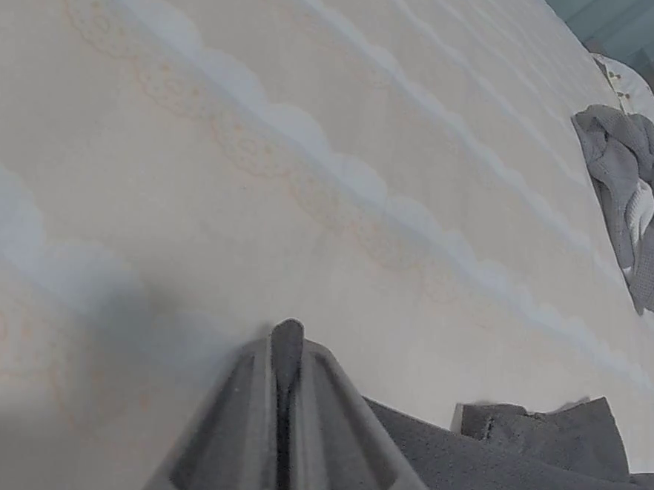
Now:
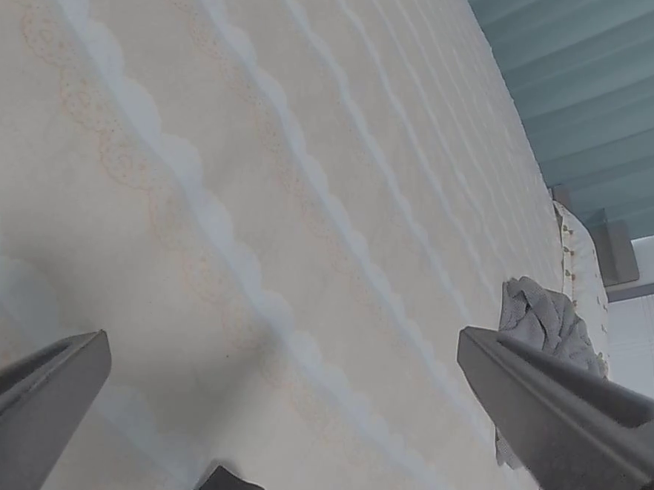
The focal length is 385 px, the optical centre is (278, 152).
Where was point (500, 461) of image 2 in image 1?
[639, 307]
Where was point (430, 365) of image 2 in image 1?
[529, 195]
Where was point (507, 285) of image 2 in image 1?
[578, 119]
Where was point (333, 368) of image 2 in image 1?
[408, 196]
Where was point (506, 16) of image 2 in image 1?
out of view
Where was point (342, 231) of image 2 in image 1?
[358, 39]
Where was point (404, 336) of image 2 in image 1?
[485, 159]
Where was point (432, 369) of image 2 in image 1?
[533, 200]
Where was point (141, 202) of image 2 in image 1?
[63, 5]
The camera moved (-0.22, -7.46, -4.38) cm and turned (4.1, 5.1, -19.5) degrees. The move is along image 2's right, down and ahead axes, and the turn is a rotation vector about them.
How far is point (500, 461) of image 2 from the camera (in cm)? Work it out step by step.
Match in image 1: (639, 307)
Lens distortion: too large to triangulate
Depth ~ 31.6 cm
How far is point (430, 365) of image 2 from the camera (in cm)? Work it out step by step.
Match in image 1: (529, 195)
Lens distortion: too large to triangulate
Depth ~ 25.9 cm
